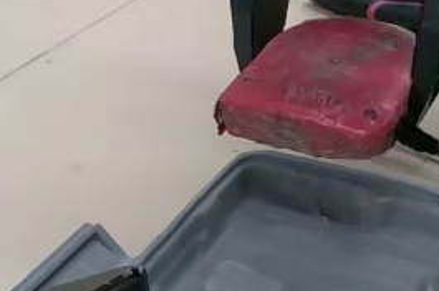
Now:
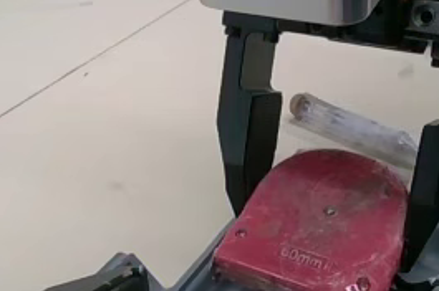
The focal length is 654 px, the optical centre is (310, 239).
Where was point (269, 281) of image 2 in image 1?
moved
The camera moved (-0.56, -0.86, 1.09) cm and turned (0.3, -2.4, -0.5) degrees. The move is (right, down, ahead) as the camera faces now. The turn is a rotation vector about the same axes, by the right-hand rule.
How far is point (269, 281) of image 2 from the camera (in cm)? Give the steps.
In image 1: it moved, so can't triangulate
Depth by eye ~ 21.5 cm
